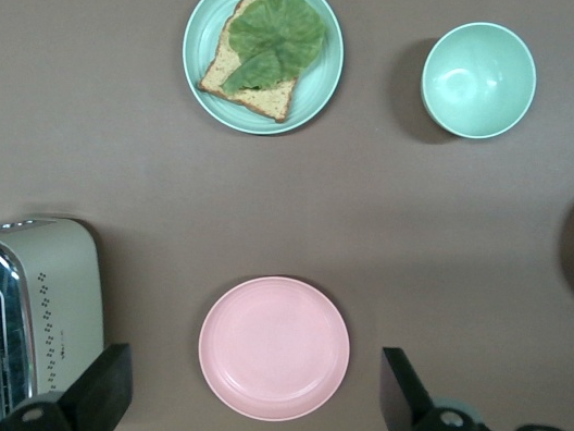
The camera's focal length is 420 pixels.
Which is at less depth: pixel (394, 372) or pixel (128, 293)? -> Pixel (394, 372), it seems.
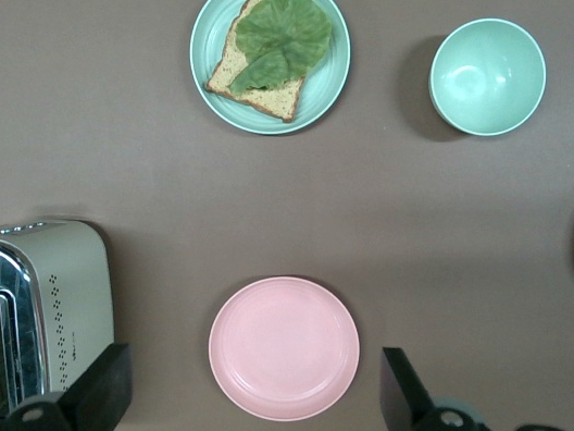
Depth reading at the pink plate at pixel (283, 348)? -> Estimated at 57.4 cm.
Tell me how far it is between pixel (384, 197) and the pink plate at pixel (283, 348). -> Somewhere around 24.5 cm.
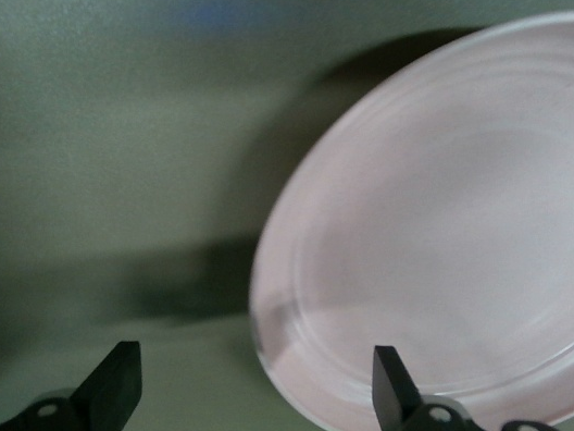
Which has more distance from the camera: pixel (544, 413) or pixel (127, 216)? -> Pixel (544, 413) is deeper.
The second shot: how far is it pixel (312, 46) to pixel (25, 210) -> Straight line: 43.6 cm.
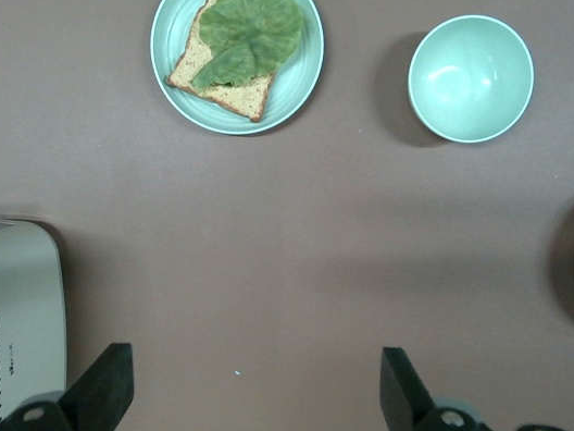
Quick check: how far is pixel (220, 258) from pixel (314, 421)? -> The distance is about 24.6 cm.
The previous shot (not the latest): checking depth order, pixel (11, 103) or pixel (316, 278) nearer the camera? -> Going with pixel (11, 103).
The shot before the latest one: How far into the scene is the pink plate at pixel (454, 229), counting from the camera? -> I'd say 17.4 cm.
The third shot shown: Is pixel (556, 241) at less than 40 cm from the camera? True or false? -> True
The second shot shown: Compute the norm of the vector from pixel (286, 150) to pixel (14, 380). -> 38.7 cm
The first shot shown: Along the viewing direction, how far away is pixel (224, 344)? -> Approximately 57.1 cm.
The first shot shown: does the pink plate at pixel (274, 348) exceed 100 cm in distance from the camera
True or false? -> False
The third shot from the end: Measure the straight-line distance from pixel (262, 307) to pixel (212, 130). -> Close to 24.5 cm.
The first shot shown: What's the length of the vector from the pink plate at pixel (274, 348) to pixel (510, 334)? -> I get 32.3 cm.
